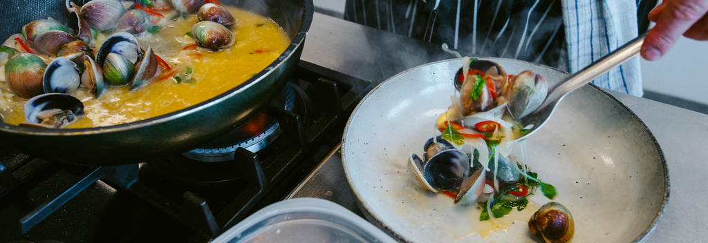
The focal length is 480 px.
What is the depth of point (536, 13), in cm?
65.2
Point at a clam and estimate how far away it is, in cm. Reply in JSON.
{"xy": [53, 110], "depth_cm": 40.9}
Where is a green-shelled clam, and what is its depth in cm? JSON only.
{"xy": [25, 74], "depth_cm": 44.3}
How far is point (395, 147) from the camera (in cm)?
47.9
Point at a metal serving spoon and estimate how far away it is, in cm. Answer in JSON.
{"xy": [578, 83], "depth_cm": 42.1}
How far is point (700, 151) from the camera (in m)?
0.511
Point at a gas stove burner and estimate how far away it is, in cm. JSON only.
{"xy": [247, 133], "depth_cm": 47.1}
